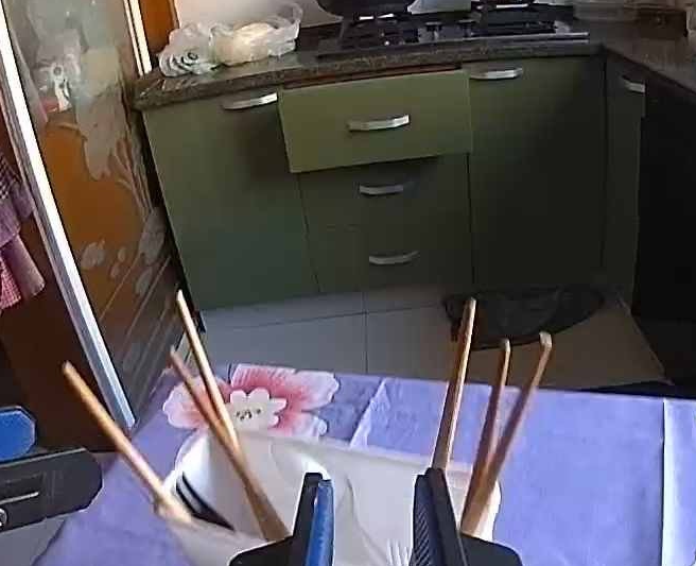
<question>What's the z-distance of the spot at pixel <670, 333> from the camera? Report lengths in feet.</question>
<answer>around 4.7 ft</answer>
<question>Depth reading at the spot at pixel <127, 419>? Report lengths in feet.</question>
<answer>around 4.8 ft</answer>
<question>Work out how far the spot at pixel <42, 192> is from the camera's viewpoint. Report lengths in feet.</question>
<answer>around 3.9 ft</answer>
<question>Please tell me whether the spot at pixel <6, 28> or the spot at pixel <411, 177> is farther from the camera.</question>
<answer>the spot at pixel <411, 177></answer>
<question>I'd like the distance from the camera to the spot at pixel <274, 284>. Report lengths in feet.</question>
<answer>around 6.6 ft</answer>
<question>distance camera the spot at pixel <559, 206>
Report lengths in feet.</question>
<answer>around 6.0 ft</answer>
